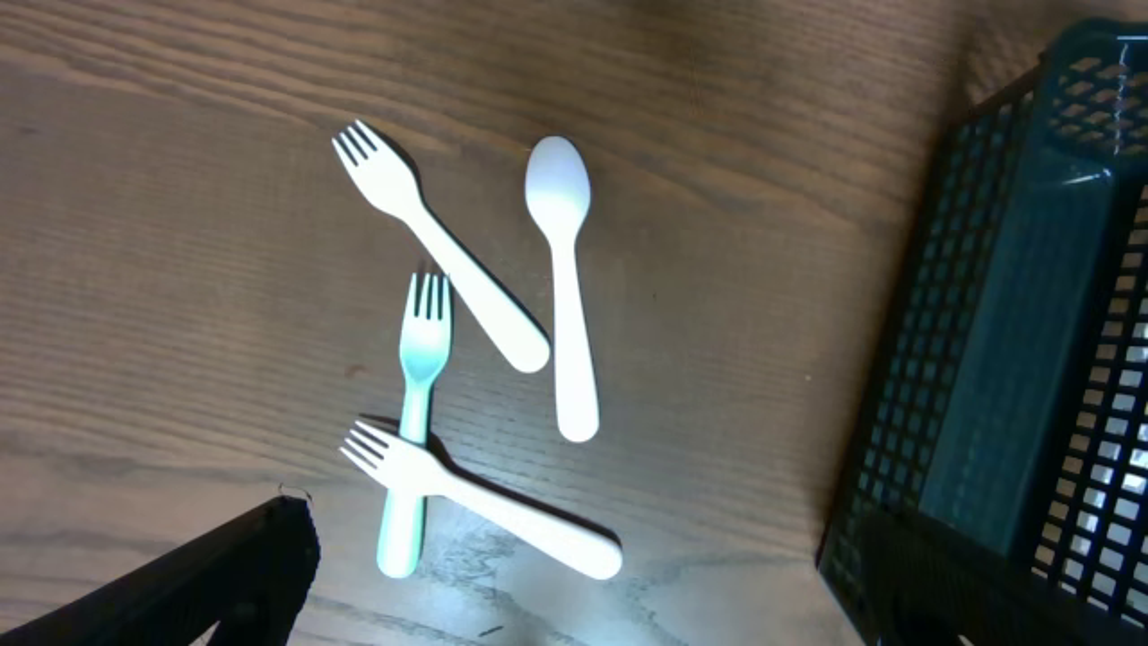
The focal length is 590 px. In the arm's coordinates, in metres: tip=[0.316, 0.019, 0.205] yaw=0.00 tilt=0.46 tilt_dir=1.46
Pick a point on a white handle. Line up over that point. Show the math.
White handle: pixel (515, 334)
Going straight down, the gripper lands at: (553, 386)
Offset right in the picture ≈ -0.021 m
Offset up in the picture ≈ 0.028 m
Picture right, in the arm's axes = (cos(yaw), sin(yaw)) = (cos(0.00), sin(0.00)) = (1.000, 0.000)
Picture up, in the arm's axes = (-sin(yaw), cos(yaw)) = (0.000, 1.000)
Move = offset right · picture right + offset up · picture up = -0.021 · (1.000, 0.000) + 0.028 · (0.000, 1.000) = (-0.021, 0.028) m
Target = tip + move = (0.316, 0.019) + (-0.021, 0.028) = (0.295, 0.047) m
Length of the move = √((-0.021)² + 0.028²) = 0.035 m
Lined up already (within 0.02 m)? 0.035 ≥ 0.02, so no
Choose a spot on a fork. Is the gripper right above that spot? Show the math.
Fork: pixel (391, 458)
Going straight down, the gripper lands at: (553, 386)
Offset right in the picture ≈ -0.084 m
Offset up in the picture ≈ -0.037 m
Picture right, in the arm's axes = (cos(yaw), sin(yaw)) = (cos(0.00), sin(0.00)) = (1.000, 0.000)
Picture up, in the arm's axes = (-sin(yaw), cos(yaw)) = (0.000, 1.000)
Move = offset right · picture right + offset up · picture up = -0.084 · (1.000, 0.000) + (-0.037) · (0.000, 1.000) = (-0.084, -0.037) m
Target = tip + move = (0.316, 0.019) + (-0.084, -0.037) = (0.232, -0.018) m
Length of the move = √((-0.084)² + (-0.037)²) = 0.092 m
Lined up (within 0.02 m)? 0.092 ≥ 0.02, so no
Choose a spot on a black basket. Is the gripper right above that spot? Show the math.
Black basket: pixel (998, 445)
Going straight down, the gripper lands at: (553, 386)
Offset right in the picture ≈ 0.245 m
Offset up in the picture ≈ -0.030 m
Picture right, in the arm's axes = (cos(yaw), sin(yaw)) = (cos(0.00), sin(0.00)) = (1.000, 0.000)
Picture up, in the arm's axes = (-sin(yaw), cos(yaw)) = (0.000, 1.000)
Move = offset right · picture right + offset up · picture up = 0.245 · (1.000, 0.000) + (-0.030) · (0.000, 1.000) = (0.245, -0.030) m
Target = tip + move = (0.316, 0.019) + (0.245, -0.030) = (0.561, -0.011) m
Length of the move = √(0.245² + (-0.030)²) = 0.247 m
Lined up (within 0.02 m)? 0.247 ≥ 0.02, so no
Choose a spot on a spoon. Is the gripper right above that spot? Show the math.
Spoon: pixel (556, 169)
Going straight down, the gripper lands at: (553, 386)
Offset right in the picture ≈ 0.000 m
Offset up in the picture ≈ 0.114 m
Picture right, in the arm's axes = (cos(yaw), sin(yaw)) = (cos(0.00), sin(0.00)) = (1.000, 0.000)
Picture up, in the arm's axes = (-sin(yaw), cos(yaw)) = (0.000, 1.000)
Move = offset right · picture right + offset up · picture up = 0.000 · (1.000, 0.000) + 0.114 · (0.000, 1.000) = (0.000, 0.114) m
Target = tip + move = (0.316, 0.019) + (0.000, 0.114) = (0.316, 0.133) m
Length of the move = √(0.000² + 0.114²) = 0.114 m
Lined up (within 0.02 m)? 0.114 ≥ 0.02, so no
